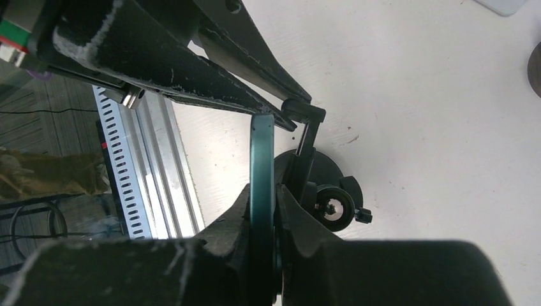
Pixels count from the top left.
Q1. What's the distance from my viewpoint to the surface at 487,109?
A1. 327 mm

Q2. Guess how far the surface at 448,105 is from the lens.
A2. 335 mm

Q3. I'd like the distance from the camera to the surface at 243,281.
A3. 68 mm

